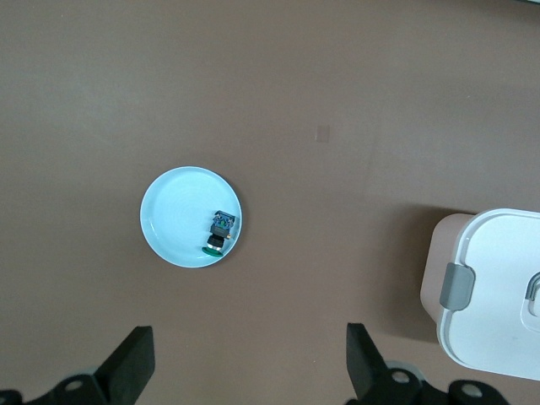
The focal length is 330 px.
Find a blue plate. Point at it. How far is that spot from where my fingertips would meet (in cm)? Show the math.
Where the fingertips would meet: pixel (252, 329), depth ≈ 16.4 cm
Blue plate: pixel (182, 200), depth ≈ 60.0 cm
Ahead = object depth - fingertip depth = 60.0 - 16.4 = 43.6 cm
Right of the fingertips ≈ -15.5 cm
Down from the fingertips ≈ -7.3 cm
Total distance = sqrt(ahead^2 + right^2 + down^2) = sqrt(43.6^2 + (-15.5)^2 + (-7.3)^2) = 46.8 cm
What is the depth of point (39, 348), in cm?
64.4
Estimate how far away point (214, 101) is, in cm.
58.1
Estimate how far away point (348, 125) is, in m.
0.580
